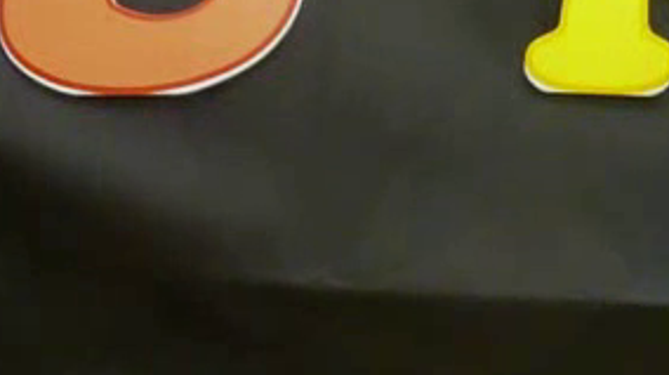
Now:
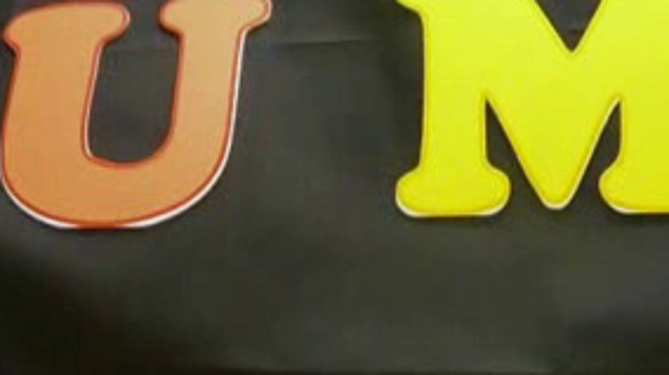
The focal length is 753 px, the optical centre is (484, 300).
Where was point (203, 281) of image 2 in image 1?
[258, 168]
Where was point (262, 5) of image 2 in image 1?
out of view
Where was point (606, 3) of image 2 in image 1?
out of view
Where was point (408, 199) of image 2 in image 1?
[542, 69]
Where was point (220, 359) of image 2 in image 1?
[275, 273]
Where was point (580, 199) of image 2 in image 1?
out of view
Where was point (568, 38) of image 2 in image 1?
out of view
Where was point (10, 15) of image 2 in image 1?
out of view
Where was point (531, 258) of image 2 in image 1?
out of view
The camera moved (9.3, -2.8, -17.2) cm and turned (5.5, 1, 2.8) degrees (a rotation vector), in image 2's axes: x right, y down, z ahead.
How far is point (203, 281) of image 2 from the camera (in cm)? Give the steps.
In image 1: (258, 168)
Lens distortion: too large to triangulate
Estimated depth: about 65.5 cm
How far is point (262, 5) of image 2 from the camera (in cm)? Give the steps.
In image 1: out of view, so can't triangulate
Estimated depth: about 66.2 cm
